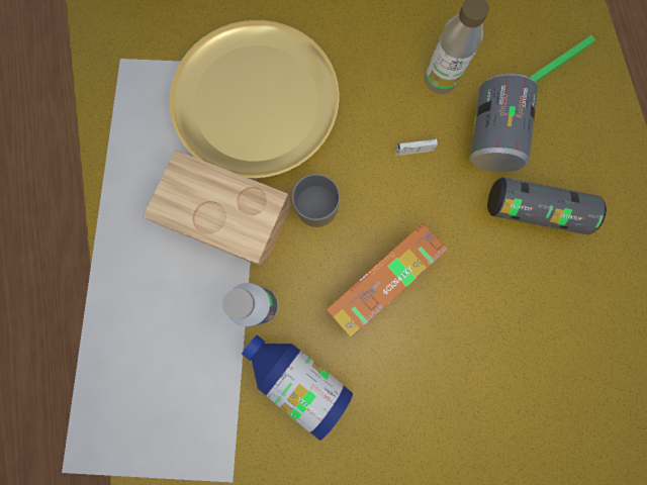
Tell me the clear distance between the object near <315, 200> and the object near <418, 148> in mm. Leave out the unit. 104
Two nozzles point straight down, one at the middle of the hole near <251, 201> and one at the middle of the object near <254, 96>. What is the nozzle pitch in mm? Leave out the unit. 163
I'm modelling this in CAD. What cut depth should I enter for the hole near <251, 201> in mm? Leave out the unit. 7
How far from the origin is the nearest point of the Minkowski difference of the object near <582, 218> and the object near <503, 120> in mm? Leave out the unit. 16
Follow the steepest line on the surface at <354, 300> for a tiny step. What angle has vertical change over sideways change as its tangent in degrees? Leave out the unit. 0
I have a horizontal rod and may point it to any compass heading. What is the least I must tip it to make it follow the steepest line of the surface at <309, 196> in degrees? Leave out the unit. 0
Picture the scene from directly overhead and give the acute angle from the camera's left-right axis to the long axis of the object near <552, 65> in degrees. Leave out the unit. 35
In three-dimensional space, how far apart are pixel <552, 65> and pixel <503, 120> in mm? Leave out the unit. 161
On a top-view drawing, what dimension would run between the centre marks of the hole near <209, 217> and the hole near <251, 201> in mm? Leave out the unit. 56
